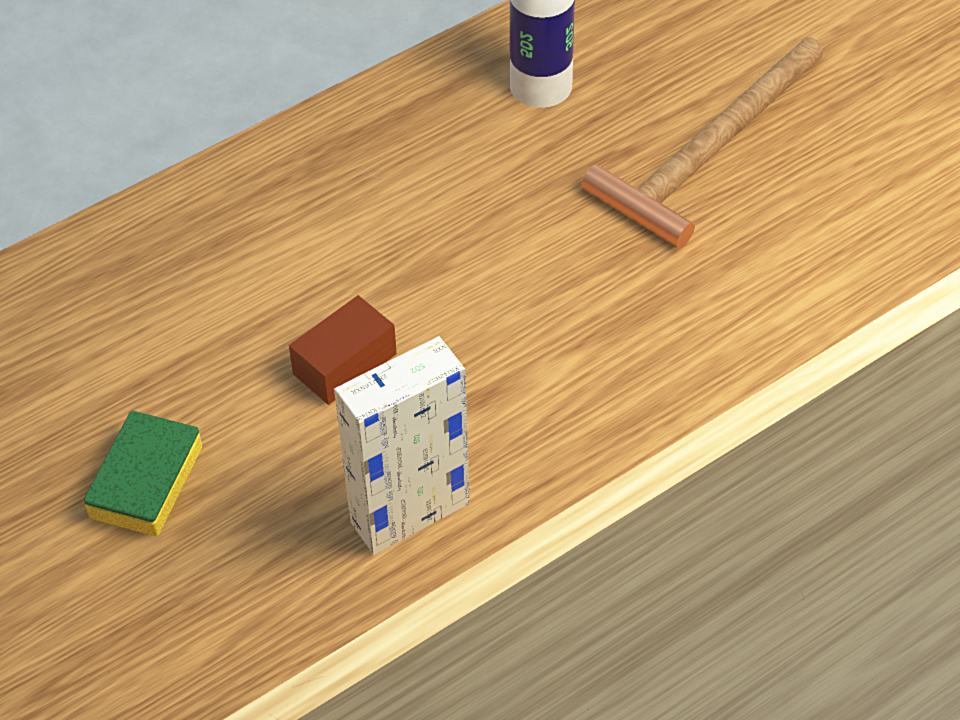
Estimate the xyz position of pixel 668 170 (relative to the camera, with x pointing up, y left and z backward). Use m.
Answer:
(0.173, -0.172, -1.805)

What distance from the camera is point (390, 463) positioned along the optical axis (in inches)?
59.25

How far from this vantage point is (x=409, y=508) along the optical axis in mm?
1567

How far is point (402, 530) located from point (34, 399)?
349 millimetres

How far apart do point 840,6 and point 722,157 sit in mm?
244

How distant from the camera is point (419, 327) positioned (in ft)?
5.67

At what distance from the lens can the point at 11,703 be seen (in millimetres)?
1510

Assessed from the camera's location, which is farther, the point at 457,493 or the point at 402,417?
the point at 457,493

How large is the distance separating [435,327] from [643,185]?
237 millimetres

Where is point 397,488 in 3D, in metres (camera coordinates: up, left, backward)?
(-0.100, 0.064, -1.536)

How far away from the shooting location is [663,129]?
6.141 ft

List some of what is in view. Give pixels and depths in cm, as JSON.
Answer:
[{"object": "block", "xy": [342, 348], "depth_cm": 166.4}, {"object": "sponge", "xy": [143, 473], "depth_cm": 160.5}]

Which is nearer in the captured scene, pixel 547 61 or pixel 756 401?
pixel 756 401

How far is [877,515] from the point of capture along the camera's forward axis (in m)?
1.20

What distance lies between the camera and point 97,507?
1591mm

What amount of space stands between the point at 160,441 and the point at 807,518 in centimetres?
66.3

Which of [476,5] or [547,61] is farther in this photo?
[476,5]

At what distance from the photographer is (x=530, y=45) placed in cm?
183.1
